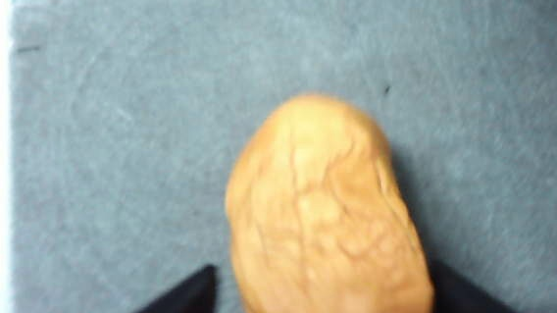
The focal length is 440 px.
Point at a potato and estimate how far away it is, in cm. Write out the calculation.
Position in the image: (328, 258)
Edge pixels: (236, 276), (415, 232)
Size in the image = √((415 − 236)² + (276 − 232)²) = 184 px
Actual size ≈ 4.3 cm
Distance from the camera = focal length × actual size ÷ size in the image = 440 × 4.3 ÷ 184 = 10.3 cm
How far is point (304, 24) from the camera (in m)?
0.18
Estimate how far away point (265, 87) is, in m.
0.17
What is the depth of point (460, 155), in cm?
15.8
